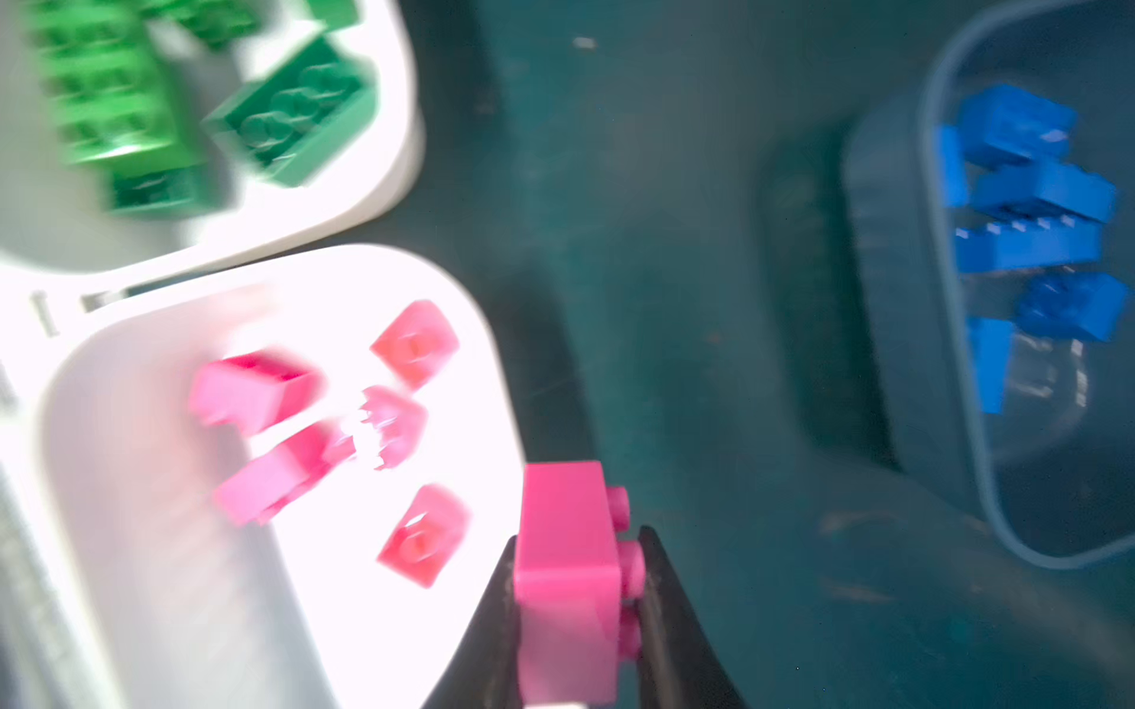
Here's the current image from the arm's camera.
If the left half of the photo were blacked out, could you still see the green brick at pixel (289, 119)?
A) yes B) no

B)

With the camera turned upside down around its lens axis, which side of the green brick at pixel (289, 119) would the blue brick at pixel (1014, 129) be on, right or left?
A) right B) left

B)

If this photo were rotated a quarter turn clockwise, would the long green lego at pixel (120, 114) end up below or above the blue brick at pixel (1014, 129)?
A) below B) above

B)

